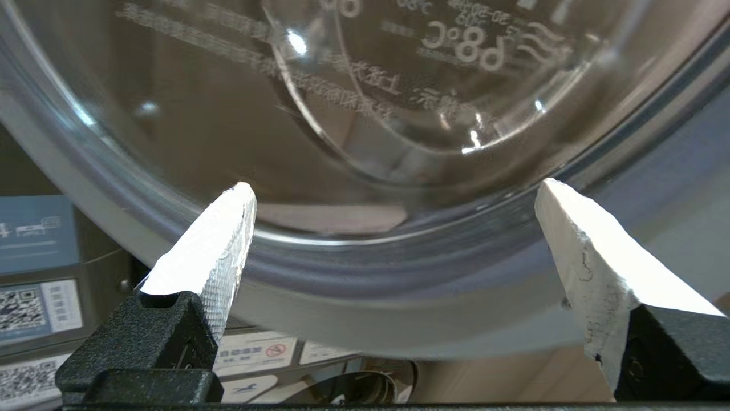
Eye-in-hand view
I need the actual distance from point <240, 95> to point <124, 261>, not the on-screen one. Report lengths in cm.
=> 28.5
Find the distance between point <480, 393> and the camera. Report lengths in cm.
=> 122.8
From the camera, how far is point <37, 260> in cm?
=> 40.8
